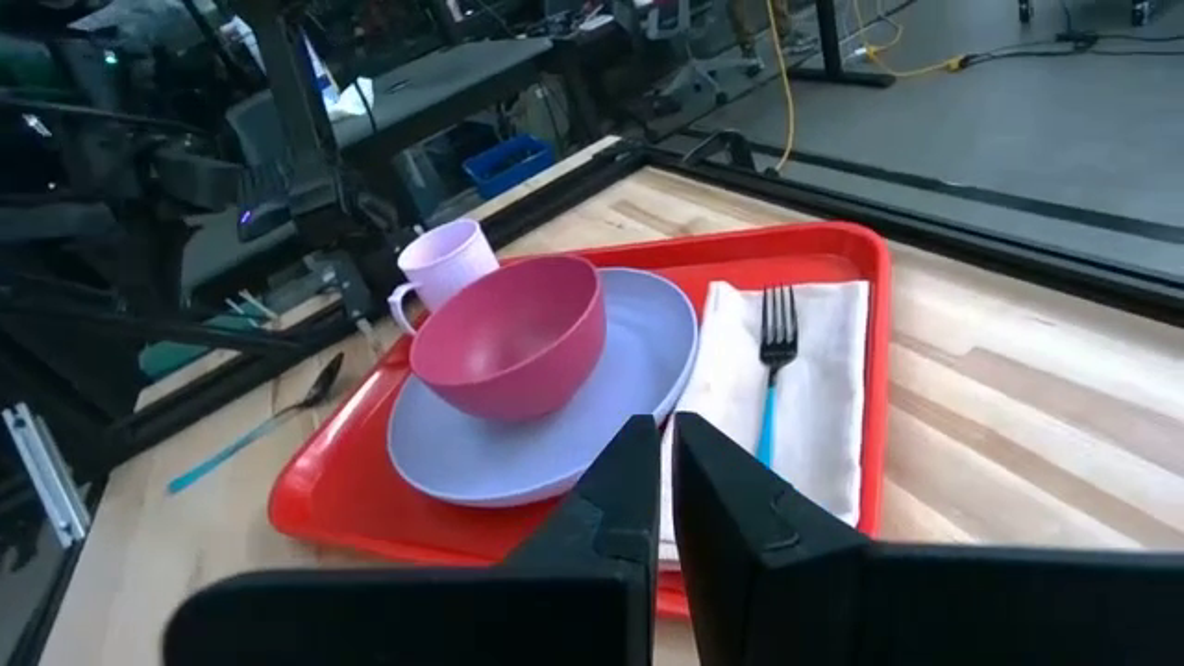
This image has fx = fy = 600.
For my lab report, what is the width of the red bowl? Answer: 144 millimeters
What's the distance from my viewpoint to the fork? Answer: 441 millimeters
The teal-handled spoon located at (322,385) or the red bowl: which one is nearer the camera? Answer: the red bowl
